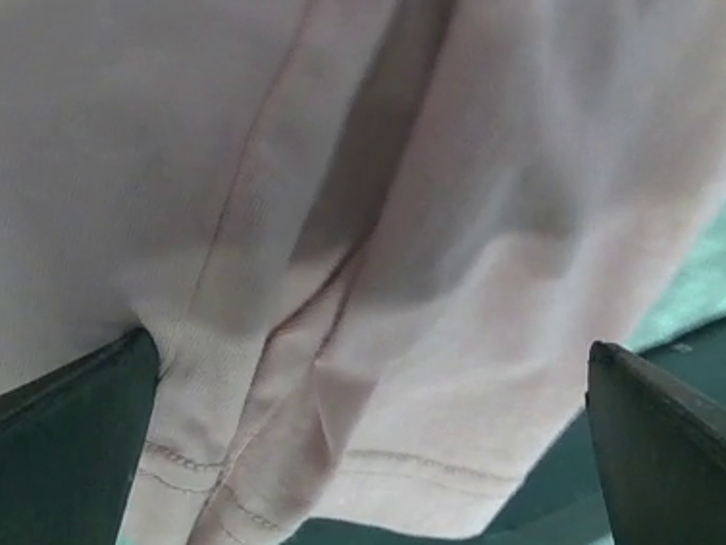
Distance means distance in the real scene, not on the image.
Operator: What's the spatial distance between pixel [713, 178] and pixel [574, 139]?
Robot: roughly 1.7 inches
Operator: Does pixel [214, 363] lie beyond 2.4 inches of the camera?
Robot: yes
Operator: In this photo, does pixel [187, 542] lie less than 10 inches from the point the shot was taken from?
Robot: yes
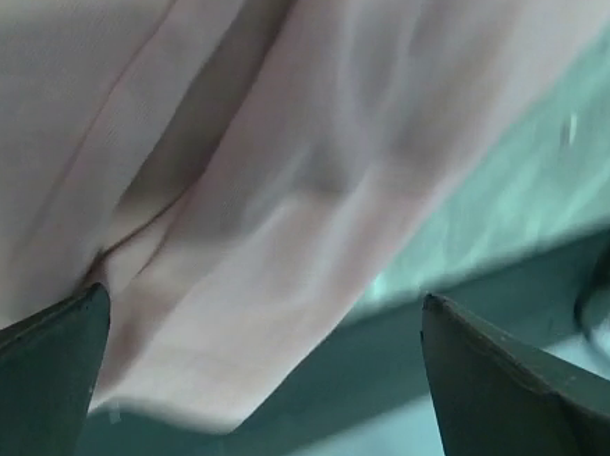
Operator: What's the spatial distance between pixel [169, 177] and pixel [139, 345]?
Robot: roughly 2.8 inches
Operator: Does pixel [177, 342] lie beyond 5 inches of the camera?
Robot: yes
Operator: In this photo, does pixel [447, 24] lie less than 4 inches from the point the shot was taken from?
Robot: no
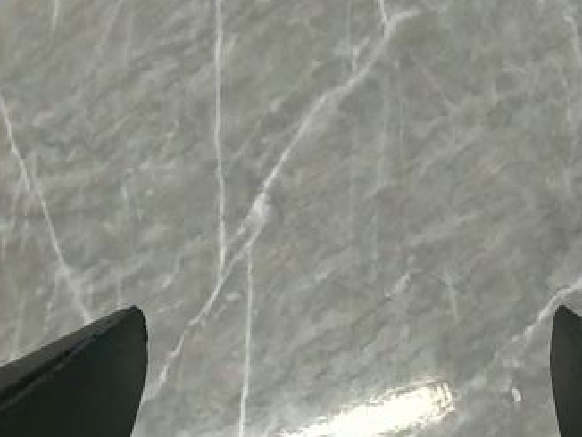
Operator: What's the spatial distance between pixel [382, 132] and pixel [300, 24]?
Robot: roughly 3.9 inches
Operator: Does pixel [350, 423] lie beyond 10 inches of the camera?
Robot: yes
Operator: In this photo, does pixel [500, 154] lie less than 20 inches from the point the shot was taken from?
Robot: yes
